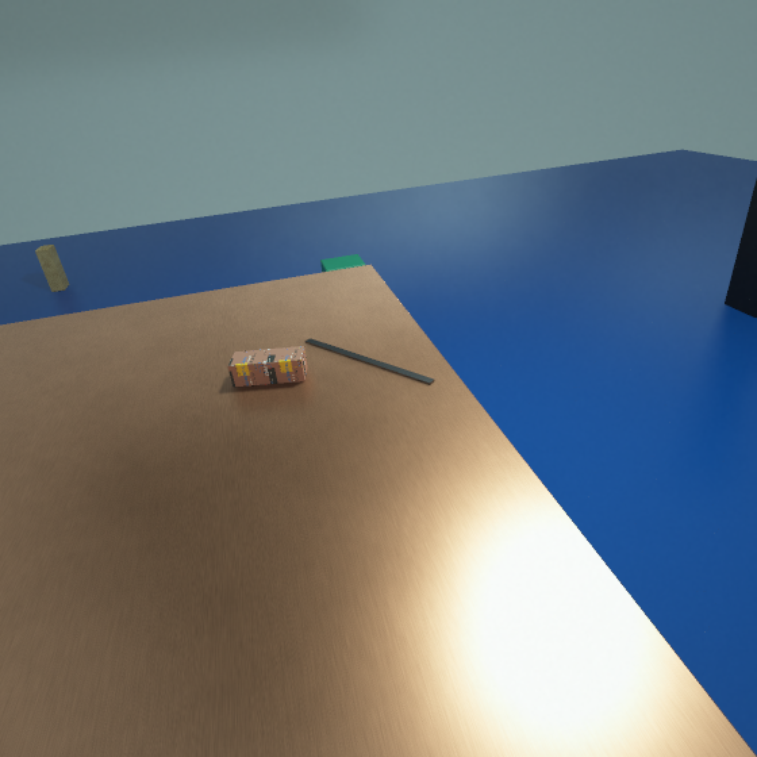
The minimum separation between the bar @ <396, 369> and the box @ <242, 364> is 48 mm.
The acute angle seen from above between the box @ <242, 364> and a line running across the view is 1°.
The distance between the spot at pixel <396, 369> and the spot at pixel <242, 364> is 195 mm.
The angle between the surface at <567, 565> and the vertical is 90°.
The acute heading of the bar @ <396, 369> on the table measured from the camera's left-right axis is 40°.
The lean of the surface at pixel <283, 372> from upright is 0°.
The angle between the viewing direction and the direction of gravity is 60°.
